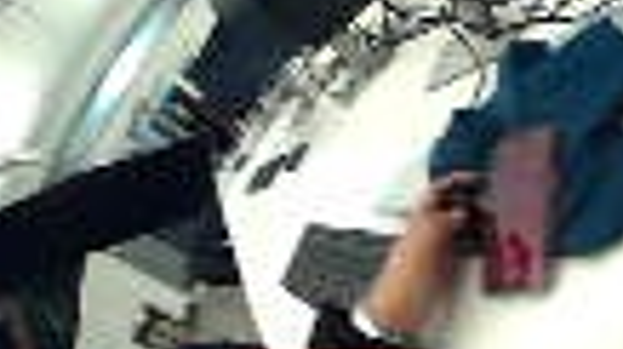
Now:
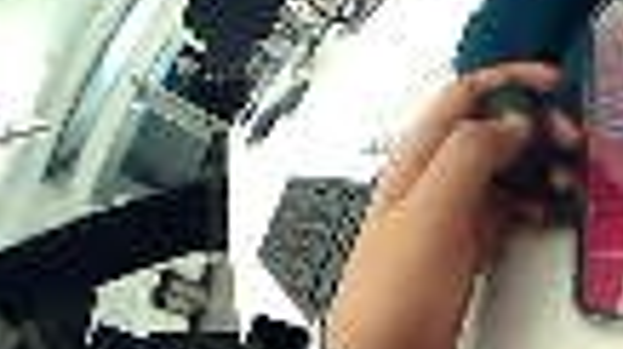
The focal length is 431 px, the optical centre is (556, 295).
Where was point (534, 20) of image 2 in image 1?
[466, 148]
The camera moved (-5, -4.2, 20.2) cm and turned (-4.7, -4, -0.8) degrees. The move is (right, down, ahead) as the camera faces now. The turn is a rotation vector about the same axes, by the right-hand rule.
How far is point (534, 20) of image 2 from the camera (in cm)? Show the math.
In image 1: (466, 148)
Lens distortion: too large to triangulate
Estimated depth ≈ 20.6 cm
